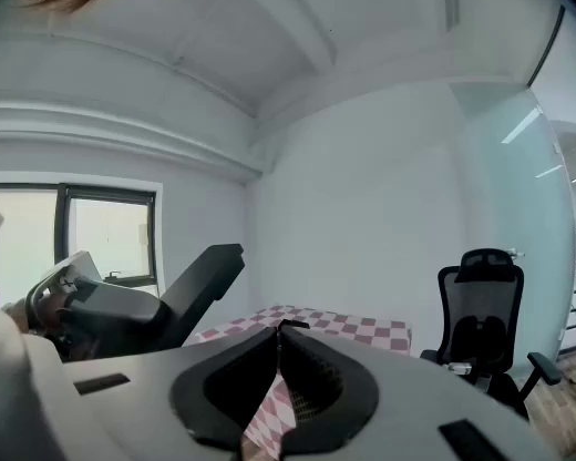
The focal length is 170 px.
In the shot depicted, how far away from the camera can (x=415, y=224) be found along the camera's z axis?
3.528 ft

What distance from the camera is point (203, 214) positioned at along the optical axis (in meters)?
1.664

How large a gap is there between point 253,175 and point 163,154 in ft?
3.308

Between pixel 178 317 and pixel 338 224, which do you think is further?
pixel 338 224

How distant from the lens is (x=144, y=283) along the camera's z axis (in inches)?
50.95

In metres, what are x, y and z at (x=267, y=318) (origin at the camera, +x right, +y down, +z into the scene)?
(-0.109, 0.477, 0.832)

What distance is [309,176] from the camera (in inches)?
63.19

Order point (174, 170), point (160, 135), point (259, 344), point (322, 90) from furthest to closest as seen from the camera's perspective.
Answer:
point (322, 90) → point (174, 170) → point (160, 135) → point (259, 344)

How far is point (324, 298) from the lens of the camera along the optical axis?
1.484 meters

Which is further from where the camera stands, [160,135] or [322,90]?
[322,90]

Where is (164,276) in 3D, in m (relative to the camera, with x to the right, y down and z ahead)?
(-1.114, 0.402, 1.261)

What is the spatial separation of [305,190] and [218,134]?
127.6 centimetres

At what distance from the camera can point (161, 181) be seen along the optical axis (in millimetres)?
1325

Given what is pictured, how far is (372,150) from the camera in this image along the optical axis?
4.127 feet

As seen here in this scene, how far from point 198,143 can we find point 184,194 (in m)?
0.551

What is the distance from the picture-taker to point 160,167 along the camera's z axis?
1316mm

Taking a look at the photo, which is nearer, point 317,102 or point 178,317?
point 178,317

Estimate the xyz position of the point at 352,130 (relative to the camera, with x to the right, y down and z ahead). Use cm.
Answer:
(58.0, -90.0, 135.2)

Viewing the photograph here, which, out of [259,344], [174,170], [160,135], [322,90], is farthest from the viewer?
[322,90]

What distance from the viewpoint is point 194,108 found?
155.4cm

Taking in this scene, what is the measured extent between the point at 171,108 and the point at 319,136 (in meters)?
1.579

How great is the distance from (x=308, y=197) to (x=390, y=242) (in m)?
0.826

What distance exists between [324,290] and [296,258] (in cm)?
41.7
